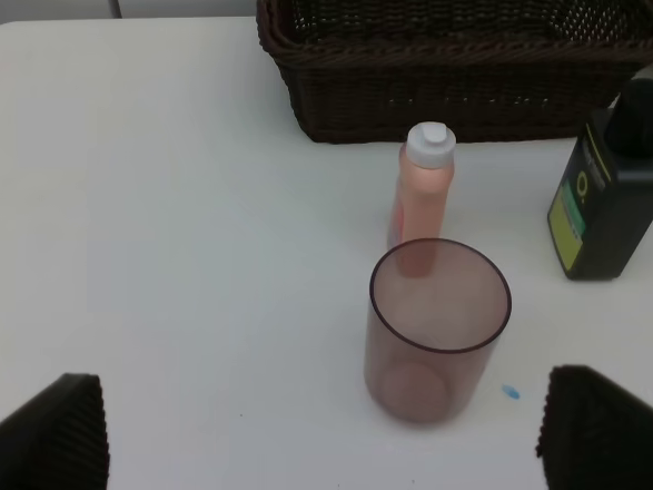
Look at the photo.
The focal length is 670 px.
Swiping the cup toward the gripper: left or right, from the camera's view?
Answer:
left
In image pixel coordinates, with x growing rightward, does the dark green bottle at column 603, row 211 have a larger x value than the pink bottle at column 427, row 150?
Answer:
yes
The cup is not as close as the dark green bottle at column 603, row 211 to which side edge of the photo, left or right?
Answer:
right
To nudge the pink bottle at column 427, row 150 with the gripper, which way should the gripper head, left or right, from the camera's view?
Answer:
right
